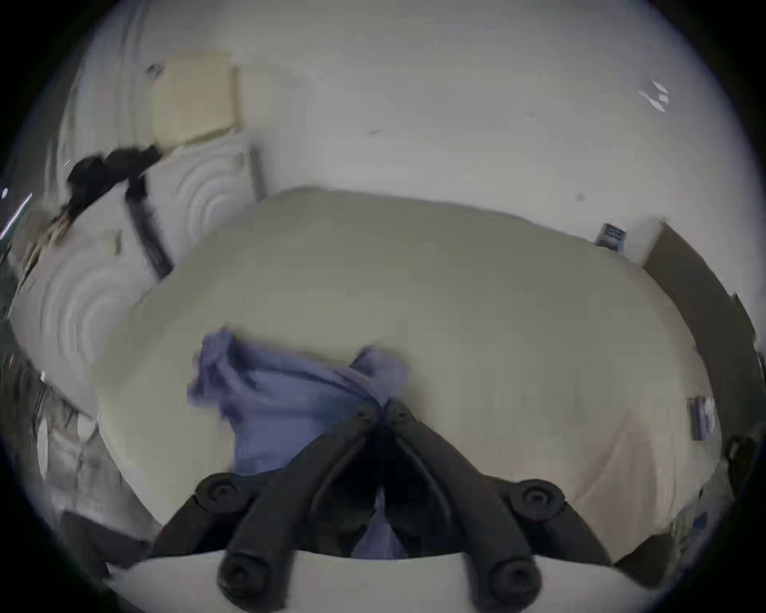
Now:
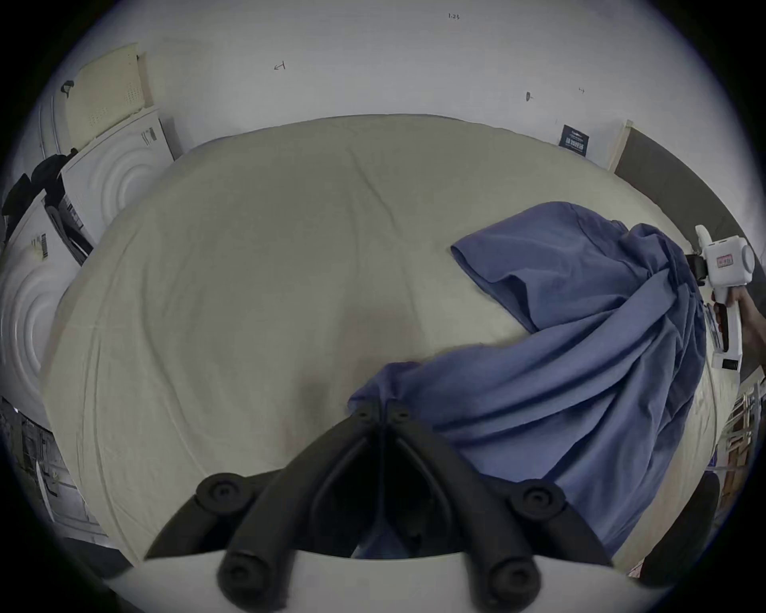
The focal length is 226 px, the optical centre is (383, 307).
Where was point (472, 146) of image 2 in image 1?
[530, 271]
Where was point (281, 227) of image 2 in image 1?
[419, 358]
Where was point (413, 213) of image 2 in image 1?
[497, 359]
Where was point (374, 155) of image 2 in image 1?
[465, 287]
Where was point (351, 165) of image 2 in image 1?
[452, 298]
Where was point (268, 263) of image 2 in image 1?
[418, 388]
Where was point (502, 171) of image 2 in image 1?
[550, 307]
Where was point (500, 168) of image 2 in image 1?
[549, 302]
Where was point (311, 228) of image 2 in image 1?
[440, 364]
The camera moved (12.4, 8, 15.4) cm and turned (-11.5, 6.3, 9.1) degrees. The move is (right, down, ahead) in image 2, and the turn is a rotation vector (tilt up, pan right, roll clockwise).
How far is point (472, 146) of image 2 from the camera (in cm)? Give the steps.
In image 1: (530, 271)
Lens distortion: too large to triangulate
Depth by eye ≈ 38.1 cm
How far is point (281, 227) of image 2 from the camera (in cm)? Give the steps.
In image 1: (419, 358)
Lens distortion: too large to triangulate
Depth by eye ≈ 19.9 cm
